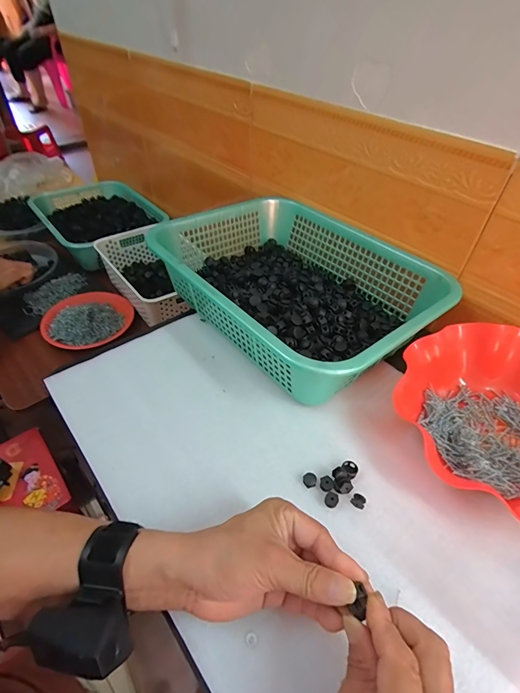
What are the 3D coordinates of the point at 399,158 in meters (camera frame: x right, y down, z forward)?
(0.193, -0.260, 0.501)

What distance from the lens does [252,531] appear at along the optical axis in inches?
10.78

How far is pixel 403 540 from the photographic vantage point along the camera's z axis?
0.34 m

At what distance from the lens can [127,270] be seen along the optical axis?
1.00 metres

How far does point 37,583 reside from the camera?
0.901ft

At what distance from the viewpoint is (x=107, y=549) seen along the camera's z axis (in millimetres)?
276

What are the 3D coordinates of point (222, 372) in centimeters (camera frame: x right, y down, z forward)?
(-5.0, 3.4, 48.3)

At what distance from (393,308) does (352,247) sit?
0.13 m

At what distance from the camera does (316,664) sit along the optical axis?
27.4 cm

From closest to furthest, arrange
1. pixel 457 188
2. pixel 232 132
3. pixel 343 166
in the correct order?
pixel 457 188 < pixel 343 166 < pixel 232 132

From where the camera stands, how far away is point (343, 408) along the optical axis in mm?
444

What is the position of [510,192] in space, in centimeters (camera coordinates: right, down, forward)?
(29.1, -17.8, 42.1)

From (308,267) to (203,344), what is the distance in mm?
260

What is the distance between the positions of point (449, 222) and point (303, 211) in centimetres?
25.7

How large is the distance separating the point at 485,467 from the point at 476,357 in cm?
15.4

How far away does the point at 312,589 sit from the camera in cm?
25.0

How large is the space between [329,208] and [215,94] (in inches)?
24.67

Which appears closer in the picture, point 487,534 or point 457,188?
point 487,534

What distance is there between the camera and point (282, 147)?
630 mm

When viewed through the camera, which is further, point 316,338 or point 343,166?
point 343,166

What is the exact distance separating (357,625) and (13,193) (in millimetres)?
1638

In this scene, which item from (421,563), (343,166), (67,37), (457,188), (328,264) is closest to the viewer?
(421,563)

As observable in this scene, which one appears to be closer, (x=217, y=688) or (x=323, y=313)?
(x=217, y=688)
